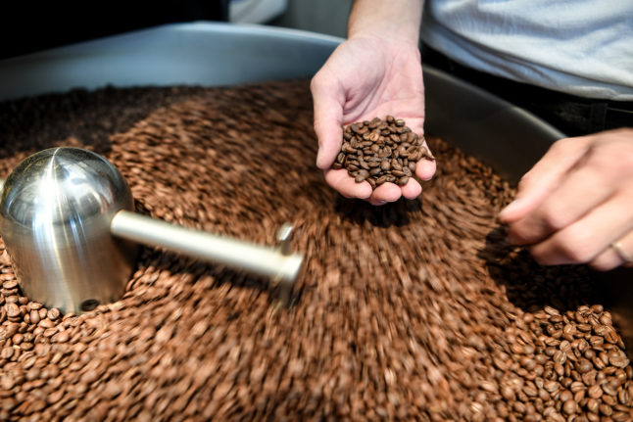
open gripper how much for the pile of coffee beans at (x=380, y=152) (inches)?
About 2.9 inches.

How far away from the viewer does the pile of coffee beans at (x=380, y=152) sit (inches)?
About 27.2 inches.

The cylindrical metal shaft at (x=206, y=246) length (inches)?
About 6.4 inches.

